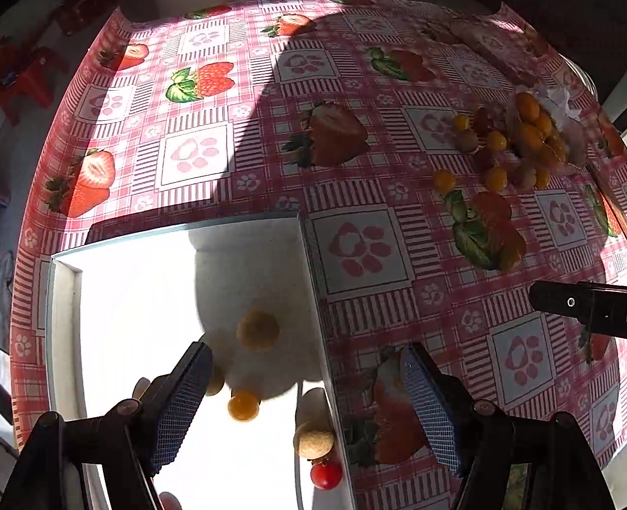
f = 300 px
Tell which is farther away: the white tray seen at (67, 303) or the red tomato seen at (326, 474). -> The white tray
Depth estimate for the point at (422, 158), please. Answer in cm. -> 26.8 cm
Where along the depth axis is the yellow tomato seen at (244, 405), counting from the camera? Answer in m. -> 0.172 m
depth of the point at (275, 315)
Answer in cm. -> 20.8 cm
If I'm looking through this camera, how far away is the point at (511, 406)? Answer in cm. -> 18.9 cm
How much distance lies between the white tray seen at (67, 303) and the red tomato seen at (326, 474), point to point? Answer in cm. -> 24.0 cm
